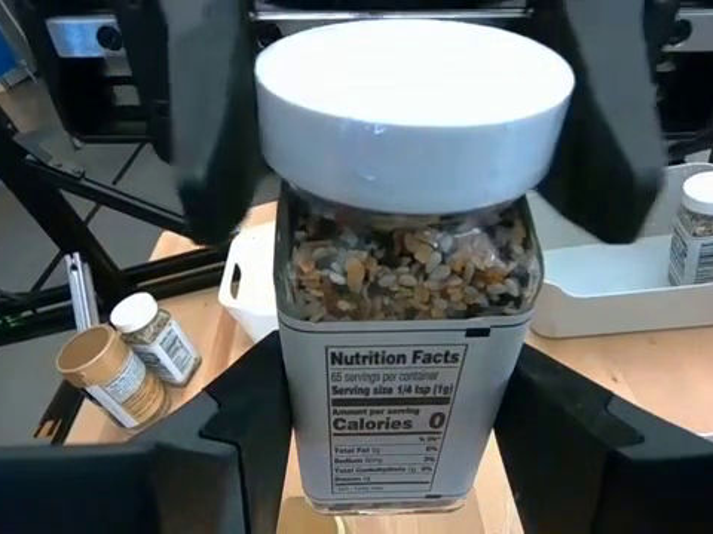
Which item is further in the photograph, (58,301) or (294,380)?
(58,301)

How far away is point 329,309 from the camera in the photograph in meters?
0.07

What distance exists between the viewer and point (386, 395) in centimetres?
8.1

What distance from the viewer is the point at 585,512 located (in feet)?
0.21

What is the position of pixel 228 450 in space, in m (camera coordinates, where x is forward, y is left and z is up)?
(0.056, 0.015, -0.022)

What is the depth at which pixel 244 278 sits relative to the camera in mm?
568

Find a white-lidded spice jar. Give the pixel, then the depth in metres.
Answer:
(410,282), 0.068 metres

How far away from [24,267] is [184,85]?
3.30 m

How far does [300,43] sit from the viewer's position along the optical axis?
7.3 cm

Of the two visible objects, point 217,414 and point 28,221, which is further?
point 28,221

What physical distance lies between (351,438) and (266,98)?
0.06m

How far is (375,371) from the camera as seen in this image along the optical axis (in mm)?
78

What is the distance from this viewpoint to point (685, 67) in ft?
0.44

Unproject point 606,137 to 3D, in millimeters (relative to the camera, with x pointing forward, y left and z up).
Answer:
(67, -35, 18)

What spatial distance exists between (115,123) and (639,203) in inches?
5.60

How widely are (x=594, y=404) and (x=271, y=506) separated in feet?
0.17

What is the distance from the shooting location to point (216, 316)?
610 millimetres

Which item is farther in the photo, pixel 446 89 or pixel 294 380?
pixel 294 380
